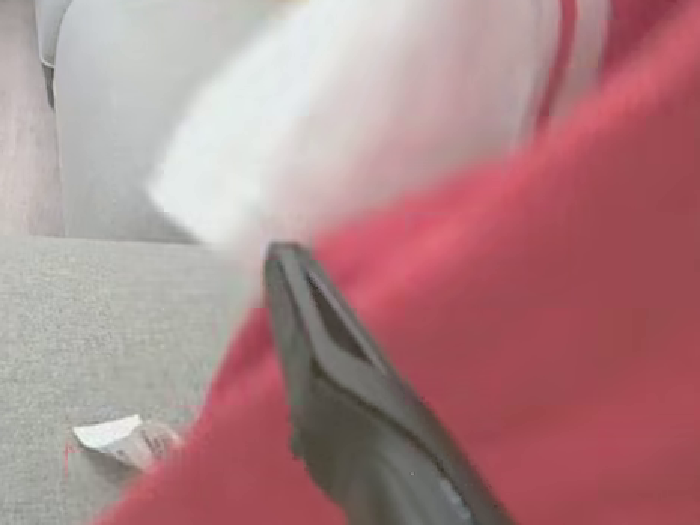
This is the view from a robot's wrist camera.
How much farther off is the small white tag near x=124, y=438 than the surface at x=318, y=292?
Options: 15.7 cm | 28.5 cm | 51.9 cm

15.7 cm

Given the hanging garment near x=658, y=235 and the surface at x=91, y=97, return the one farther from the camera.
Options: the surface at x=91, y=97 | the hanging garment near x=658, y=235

the surface at x=91, y=97

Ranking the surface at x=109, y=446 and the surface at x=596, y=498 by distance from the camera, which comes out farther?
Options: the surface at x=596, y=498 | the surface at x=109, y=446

the surface at x=109, y=446

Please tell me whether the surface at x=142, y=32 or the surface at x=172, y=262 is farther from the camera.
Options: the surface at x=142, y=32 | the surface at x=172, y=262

the surface at x=142, y=32

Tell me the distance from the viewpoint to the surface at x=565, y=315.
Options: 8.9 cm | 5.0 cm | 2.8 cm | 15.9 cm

15.9 cm

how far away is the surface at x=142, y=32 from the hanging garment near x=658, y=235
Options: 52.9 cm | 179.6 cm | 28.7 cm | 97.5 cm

97.5 cm

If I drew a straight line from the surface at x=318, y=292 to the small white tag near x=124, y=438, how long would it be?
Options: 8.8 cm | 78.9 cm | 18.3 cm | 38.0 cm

18.3 cm

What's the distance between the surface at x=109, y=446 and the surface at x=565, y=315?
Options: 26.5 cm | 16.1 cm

16.1 cm

